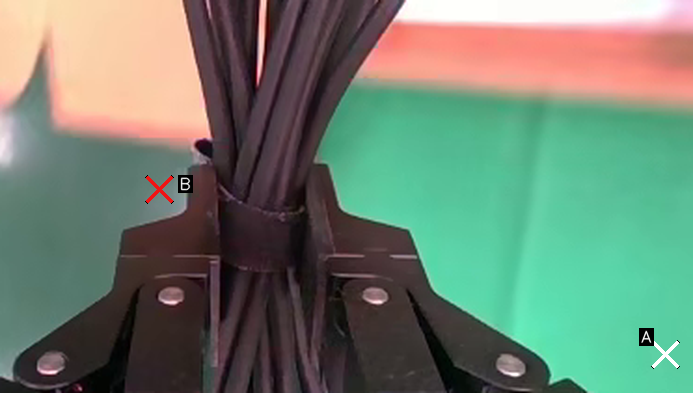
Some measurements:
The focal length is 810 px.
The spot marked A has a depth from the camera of fourteen inches.
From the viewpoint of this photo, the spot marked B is nineteen inches away.
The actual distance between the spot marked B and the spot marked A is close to eleven inches.
